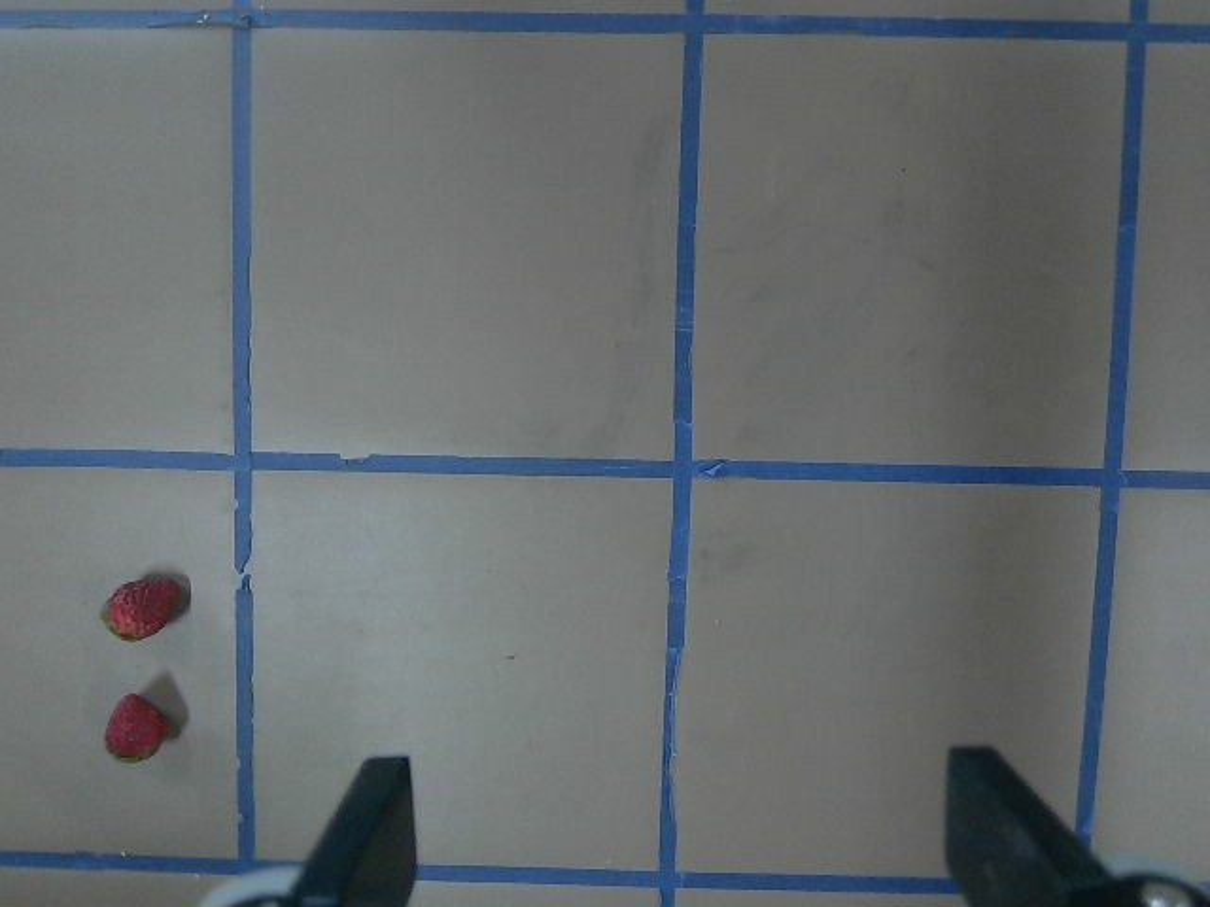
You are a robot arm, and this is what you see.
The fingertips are 32 cm off the tabletop.
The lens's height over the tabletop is 48 cm.
